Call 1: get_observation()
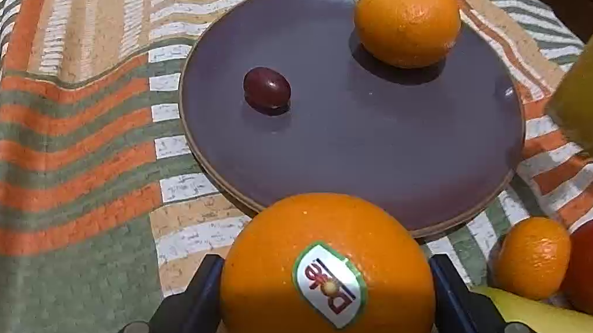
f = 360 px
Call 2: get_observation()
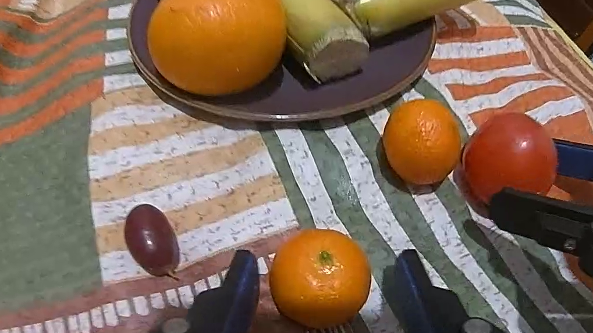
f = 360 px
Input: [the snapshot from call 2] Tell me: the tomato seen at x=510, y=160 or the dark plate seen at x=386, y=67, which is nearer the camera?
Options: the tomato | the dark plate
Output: the tomato
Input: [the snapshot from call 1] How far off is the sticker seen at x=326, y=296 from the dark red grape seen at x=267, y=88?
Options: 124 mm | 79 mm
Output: 124 mm
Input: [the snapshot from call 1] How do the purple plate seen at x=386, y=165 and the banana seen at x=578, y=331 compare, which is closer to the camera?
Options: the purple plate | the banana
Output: the banana
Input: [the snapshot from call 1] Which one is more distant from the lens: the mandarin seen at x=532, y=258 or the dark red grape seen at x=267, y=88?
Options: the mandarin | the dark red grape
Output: the dark red grape
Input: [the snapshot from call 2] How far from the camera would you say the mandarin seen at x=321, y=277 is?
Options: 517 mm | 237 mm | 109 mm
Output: 109 mm
